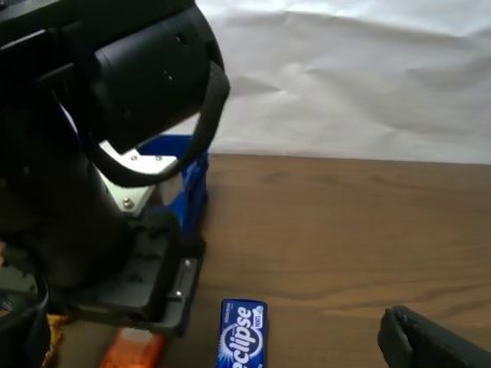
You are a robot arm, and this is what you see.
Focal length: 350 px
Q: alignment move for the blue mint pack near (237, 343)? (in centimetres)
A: 1.2cm right, 14.5cm down
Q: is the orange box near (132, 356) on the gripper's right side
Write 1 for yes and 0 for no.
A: 0
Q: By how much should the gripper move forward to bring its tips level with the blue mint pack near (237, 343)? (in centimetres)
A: around 10.6cm
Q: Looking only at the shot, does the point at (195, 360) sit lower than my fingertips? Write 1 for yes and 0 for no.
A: 1
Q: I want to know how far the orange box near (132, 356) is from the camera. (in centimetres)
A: around 26.3cm
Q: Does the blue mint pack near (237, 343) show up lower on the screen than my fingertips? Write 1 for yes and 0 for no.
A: 1
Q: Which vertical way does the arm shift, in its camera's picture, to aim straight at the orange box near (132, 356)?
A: down
